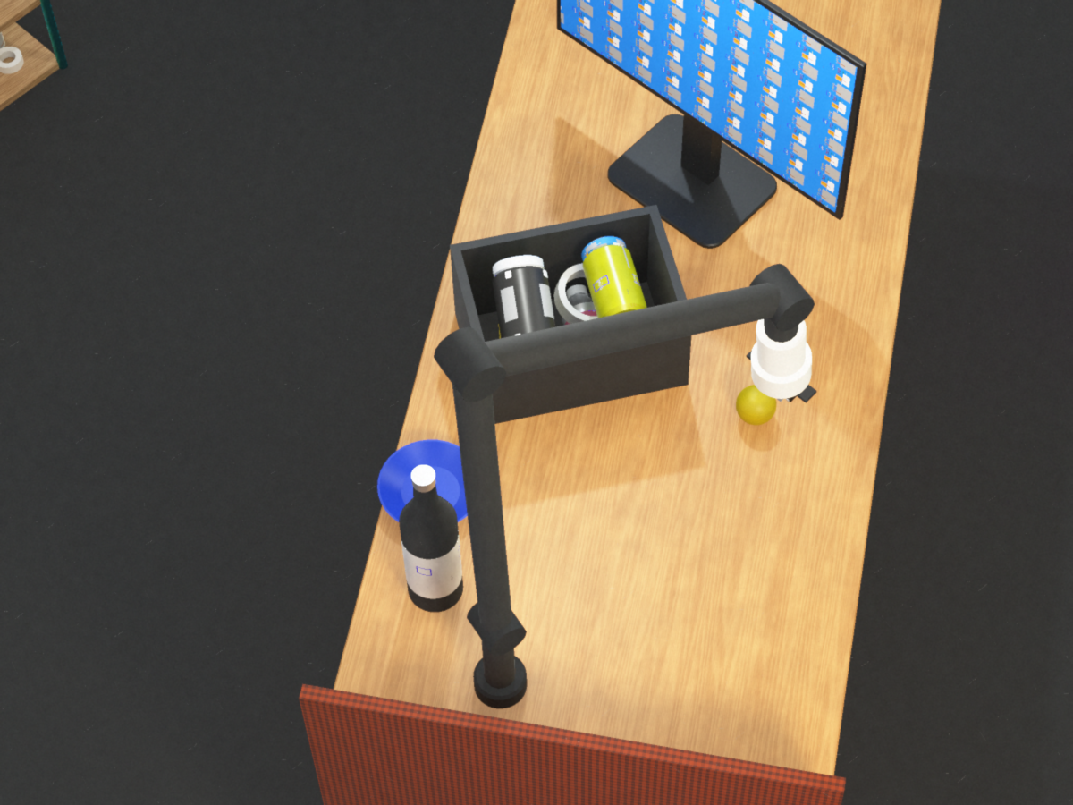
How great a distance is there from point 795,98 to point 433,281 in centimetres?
144.4

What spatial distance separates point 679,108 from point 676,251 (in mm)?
213

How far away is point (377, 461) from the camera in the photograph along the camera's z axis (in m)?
4.355

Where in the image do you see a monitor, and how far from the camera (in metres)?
(730, 97), 3.360 metres

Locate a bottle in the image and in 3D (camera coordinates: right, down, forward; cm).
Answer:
(430, 546), at (-13.7, 18.5, 305.8)

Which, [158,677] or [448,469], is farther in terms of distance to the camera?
[158,677]

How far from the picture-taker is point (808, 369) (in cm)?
287.3

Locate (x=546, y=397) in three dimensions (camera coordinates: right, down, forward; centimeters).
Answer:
(1.4, -0.7, 334.6)

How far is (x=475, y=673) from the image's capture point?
3128mm

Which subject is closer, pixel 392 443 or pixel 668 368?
pixel 668 368

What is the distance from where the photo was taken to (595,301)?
130.40 inches

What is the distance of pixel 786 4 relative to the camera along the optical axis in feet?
12.422

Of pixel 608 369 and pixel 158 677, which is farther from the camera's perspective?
pixel 158 677

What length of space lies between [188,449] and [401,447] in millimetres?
1141

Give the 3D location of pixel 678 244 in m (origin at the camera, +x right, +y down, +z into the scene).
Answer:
(0.211, -0.235, 3.536)

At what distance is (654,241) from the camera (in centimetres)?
336.9

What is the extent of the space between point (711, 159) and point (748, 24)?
0.357 m

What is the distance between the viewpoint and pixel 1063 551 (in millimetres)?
4232

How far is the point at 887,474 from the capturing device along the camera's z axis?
4323mm
